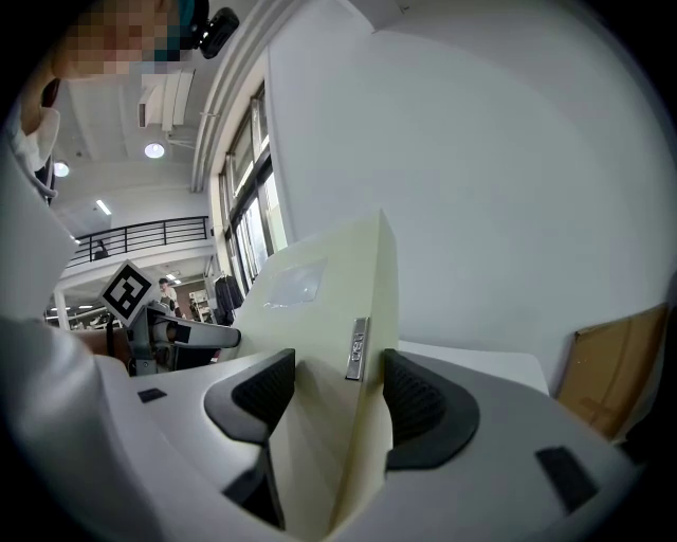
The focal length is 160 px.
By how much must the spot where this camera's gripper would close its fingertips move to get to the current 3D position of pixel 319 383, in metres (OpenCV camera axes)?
(-0.006, 0.028, -0.006)

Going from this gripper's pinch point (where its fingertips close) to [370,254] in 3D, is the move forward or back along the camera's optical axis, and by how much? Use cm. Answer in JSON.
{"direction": "forward", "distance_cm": 2.3}

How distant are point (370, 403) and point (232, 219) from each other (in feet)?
12.98

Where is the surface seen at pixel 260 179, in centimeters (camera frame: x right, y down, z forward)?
(-112.0, -132.4, 199.6)

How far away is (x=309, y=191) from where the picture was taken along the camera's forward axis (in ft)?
3.05

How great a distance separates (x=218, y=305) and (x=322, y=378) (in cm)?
399.9

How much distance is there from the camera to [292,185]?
3.385 feet

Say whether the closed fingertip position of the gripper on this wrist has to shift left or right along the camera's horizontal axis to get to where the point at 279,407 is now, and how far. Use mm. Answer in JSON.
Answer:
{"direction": "left", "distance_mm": 32}

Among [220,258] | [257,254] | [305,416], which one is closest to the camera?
[305,416]

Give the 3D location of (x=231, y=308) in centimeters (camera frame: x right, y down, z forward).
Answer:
(-224.2, 78.6, 294.1)

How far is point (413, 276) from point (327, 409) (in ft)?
2.03

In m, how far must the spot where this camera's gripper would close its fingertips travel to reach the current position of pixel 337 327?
0.01

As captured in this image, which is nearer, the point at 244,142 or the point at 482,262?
the point at 482,262

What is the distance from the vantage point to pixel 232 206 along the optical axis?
3.00m

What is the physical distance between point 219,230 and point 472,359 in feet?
17.20

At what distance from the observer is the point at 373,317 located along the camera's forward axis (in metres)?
0.11

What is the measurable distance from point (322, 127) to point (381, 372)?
114.5cm

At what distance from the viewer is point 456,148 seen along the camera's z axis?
409mm

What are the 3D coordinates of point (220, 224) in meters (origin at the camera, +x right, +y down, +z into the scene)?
(-3.316, -1.299, 3.825)

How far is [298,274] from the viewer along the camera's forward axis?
0.16m

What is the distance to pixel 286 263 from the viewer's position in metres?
0.20

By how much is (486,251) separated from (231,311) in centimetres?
433.8

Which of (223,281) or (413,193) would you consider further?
(223,281)

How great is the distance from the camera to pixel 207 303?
405.7cm

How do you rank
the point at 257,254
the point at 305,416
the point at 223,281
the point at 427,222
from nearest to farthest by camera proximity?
the point at 305,416 → the point at 427,222 → the point at 257,254 → the point at 223,281

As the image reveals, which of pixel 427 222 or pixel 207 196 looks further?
pixel 207 196

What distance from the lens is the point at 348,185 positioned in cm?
74.0
